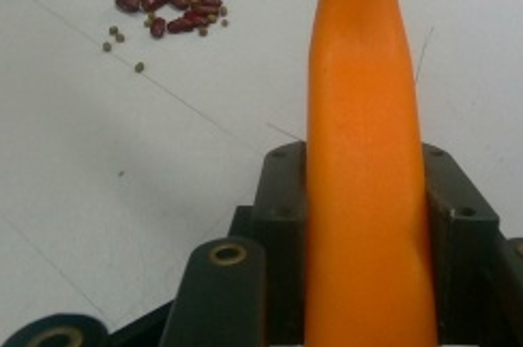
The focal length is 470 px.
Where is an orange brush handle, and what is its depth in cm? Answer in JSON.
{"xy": [371, 315], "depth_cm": 7.6}
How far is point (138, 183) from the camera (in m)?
0.205
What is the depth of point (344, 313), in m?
0.076
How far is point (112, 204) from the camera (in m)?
0.199
